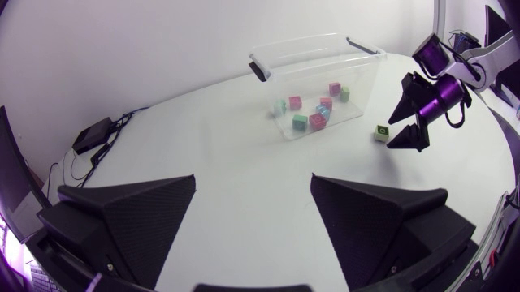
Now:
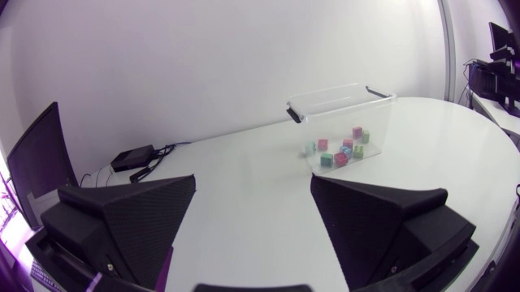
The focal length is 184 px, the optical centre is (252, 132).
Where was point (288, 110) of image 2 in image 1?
[251, 64]
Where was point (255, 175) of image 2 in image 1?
[217, 143]
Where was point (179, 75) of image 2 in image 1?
[128, 35]
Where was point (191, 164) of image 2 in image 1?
[151, 135]
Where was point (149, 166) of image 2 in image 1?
[108, 142]
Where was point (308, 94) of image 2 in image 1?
[275, 44]
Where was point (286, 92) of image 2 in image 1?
[248, 41]
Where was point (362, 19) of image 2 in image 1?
out of view
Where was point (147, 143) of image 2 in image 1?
[104, 116]
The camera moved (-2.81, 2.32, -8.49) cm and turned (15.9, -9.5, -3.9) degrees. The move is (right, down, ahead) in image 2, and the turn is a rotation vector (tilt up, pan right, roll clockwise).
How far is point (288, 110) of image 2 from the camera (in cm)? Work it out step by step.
Match in image 1: (251, 64)
Lens distortion: small
Without the rotation = (251, 64) rotated by (-15.9, 9.5, 3.9) degrees = (284, 119)
Disparity in y = 119 - 110 = 9 px, too small to triangulate
Depth by eye: about 48.3 cm
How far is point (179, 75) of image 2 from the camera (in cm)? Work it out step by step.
Match in image 1: (128, 35)
Lens distortion: too large to triangulate
Depth by eye: about 72.6 cm
